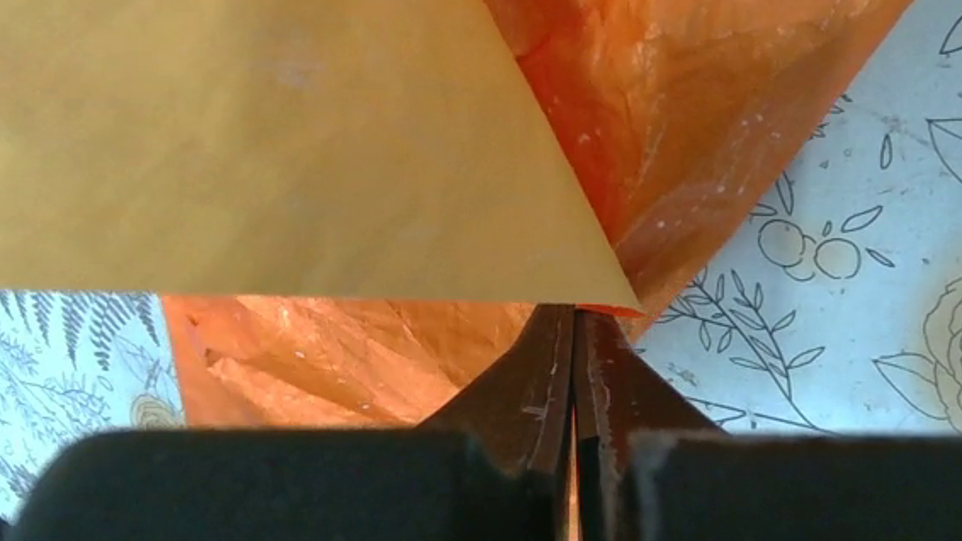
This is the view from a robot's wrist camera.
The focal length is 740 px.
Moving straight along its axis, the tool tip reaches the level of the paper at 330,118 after 0.016 meters.
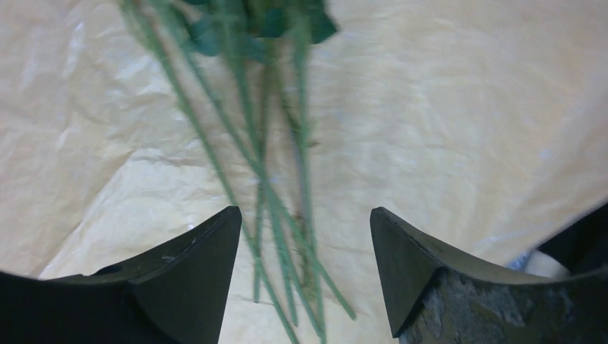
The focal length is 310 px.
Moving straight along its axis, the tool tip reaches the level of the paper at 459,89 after 0.147 meters.
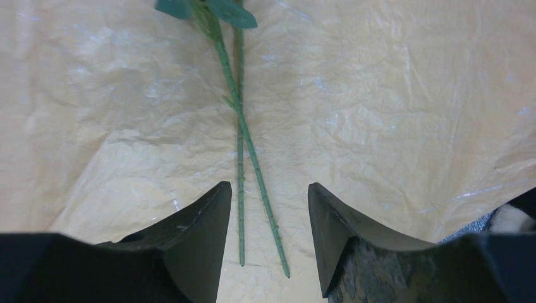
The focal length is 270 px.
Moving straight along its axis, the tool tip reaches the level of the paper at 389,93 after 0.105 meters.
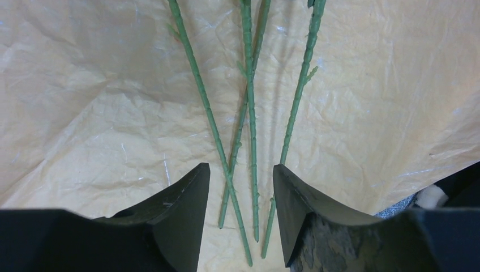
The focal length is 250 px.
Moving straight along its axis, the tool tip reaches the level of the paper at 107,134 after 0.037 meters.
